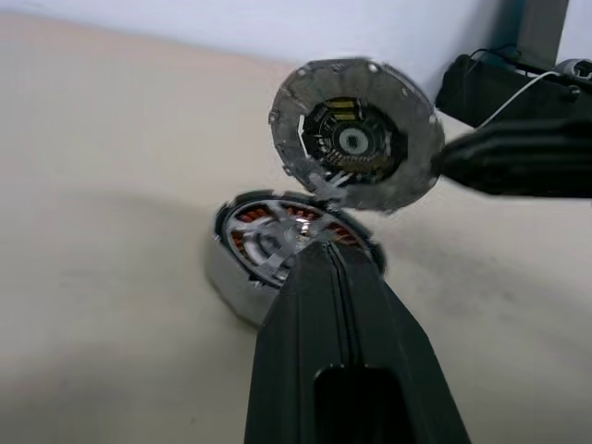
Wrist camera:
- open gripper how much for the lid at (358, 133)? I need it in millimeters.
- The lid at (358, 133): about 78 millimeters.
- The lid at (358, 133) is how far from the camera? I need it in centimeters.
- Roughly 15.6 centimeters from the viewpoint.
